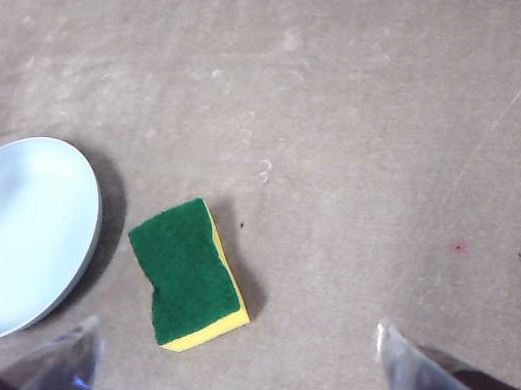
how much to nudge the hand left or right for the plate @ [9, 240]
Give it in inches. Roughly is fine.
9 left
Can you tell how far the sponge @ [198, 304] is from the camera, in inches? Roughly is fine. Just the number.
13
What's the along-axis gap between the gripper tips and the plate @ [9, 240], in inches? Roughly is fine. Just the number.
12
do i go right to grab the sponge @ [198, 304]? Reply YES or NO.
NO.
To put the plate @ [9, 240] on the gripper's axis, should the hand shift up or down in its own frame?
down
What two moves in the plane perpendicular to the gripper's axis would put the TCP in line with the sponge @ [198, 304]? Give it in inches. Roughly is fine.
1 left; 3 down
